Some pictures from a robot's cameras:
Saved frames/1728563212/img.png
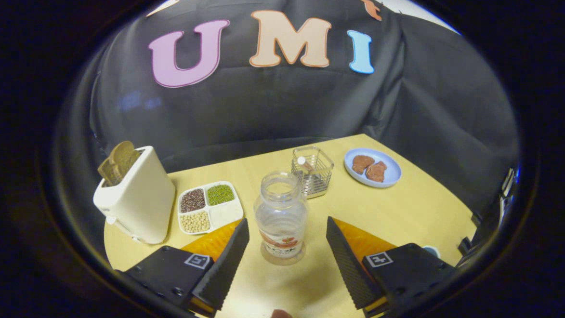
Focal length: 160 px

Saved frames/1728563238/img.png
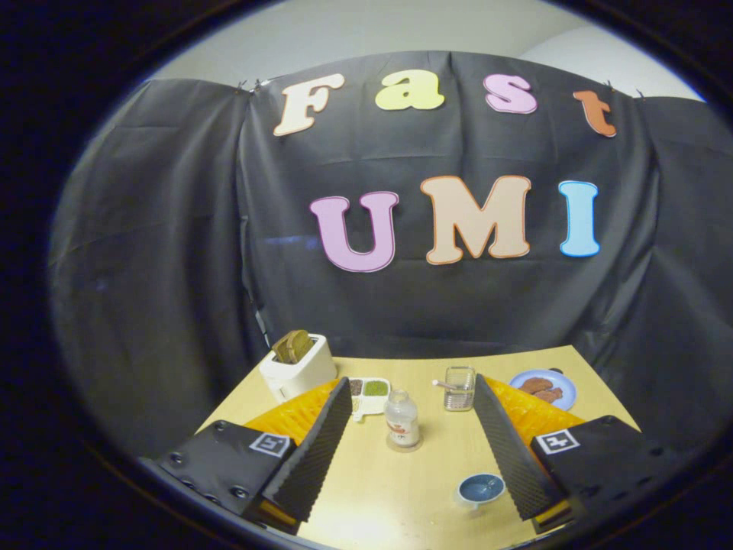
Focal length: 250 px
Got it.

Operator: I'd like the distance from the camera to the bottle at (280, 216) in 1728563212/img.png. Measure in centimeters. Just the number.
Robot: 15.4
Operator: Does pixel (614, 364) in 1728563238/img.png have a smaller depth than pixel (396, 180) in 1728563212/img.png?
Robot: no
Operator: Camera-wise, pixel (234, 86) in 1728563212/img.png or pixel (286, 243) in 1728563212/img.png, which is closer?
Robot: pixel (286, 243) in 1728563212/img.png
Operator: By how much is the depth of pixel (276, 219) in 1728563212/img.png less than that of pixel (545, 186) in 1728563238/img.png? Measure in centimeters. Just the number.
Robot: 48.0
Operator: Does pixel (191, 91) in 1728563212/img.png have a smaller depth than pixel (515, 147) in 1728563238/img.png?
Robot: yes
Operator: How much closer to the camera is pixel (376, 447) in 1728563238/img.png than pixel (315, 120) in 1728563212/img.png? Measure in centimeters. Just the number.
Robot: 25.3
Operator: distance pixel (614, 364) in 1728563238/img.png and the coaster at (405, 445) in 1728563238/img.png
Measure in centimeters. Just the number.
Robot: 101.8
